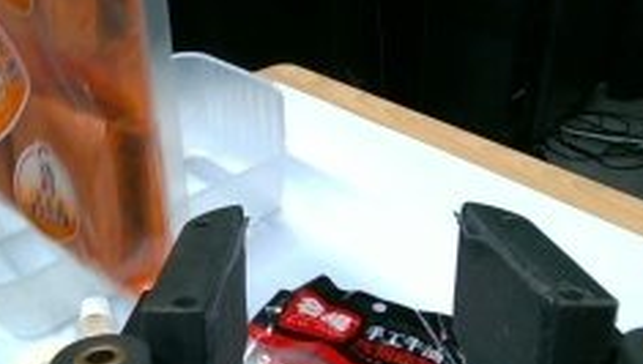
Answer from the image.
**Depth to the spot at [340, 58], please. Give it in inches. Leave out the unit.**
63.8

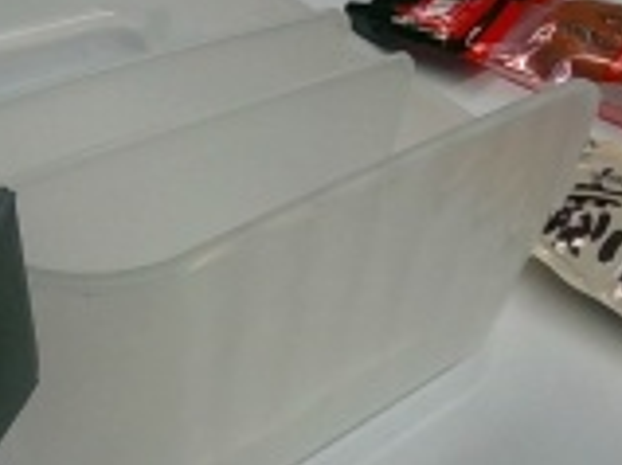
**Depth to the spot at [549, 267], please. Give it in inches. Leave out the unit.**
10.3

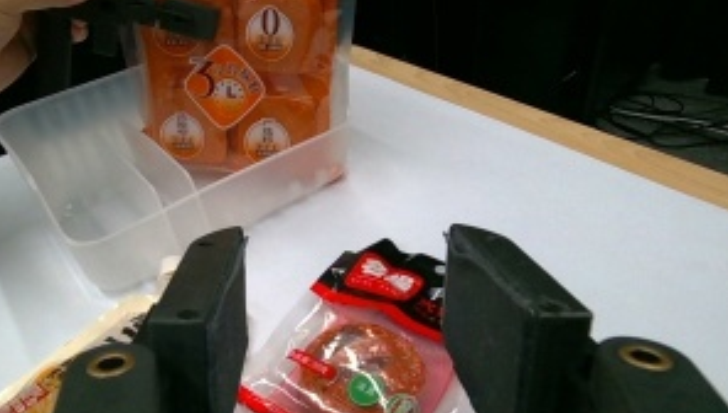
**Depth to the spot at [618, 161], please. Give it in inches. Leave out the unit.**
18.0

